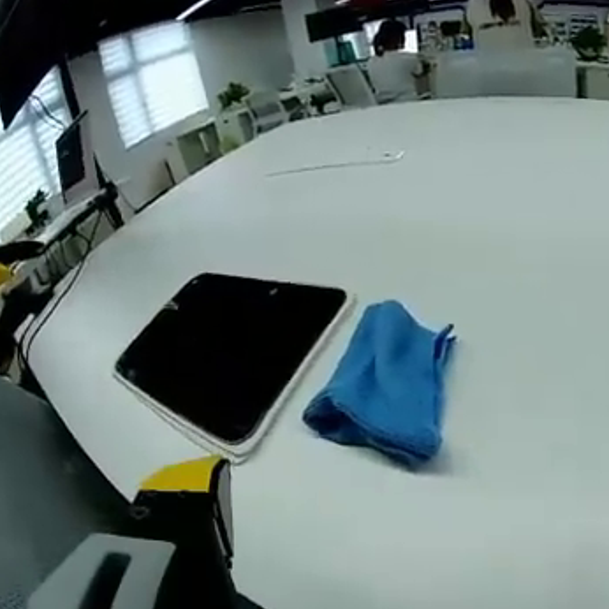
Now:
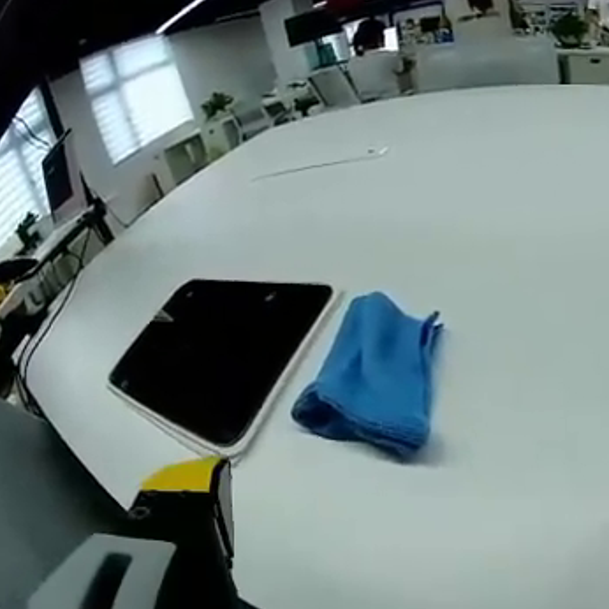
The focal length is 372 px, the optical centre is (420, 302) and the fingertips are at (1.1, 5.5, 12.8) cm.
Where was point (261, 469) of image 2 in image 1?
[268, 469]
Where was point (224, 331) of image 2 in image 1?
[235, 328]
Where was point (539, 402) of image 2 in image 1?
[546, 416]
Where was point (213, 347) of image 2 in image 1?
[224, 343]
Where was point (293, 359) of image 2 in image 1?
[305, 362]
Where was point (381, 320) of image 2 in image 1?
[395, 329]
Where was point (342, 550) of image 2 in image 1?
[346, 552]
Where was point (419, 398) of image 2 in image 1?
[430, 407]
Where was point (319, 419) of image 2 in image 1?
[331, 425]
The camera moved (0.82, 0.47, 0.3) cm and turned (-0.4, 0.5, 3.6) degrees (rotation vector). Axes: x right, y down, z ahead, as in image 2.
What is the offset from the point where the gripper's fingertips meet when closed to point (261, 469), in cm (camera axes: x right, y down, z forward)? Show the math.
Same point in image 1: (268, 469)
Lens distortion: too large to triangulate
Estimated depth: about 18.6 cm
Right of the camera: about -9.3 cm
Down from the camera: about 9.7 cm
Offset = (right, down, depth) - fingertips = (-9.3, 9.7, 18.6) - (1.1, 5.5, 12.8) = (-10.4, 4.2, 5.8) cm
If I closed now, would that point be between the fingertips? no
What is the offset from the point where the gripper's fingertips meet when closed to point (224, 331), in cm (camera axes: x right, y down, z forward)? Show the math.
Same point in image 1: (235, 328)
Lens distortion: too large to triangulate
Estimated depth: about 28.5 cm
Right of the camera: about -16.8 cm
Down from the camera: about 2.5 cm
Offset = (right, down, depth) - fingertips = (-16.8, 2.5, 28.5) - (1.1, 5.5, 12.8) = (-17.9, -3.0, 15.7) cm
If I closed now, would that point be between the fingertips? no
